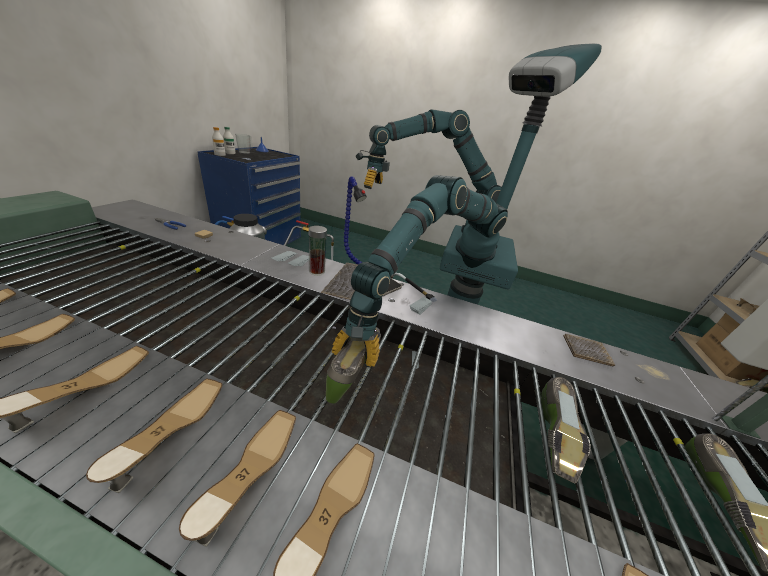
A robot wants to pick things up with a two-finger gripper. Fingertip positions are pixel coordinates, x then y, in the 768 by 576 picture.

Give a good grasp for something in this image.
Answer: [[226, 469], [269, 486]]

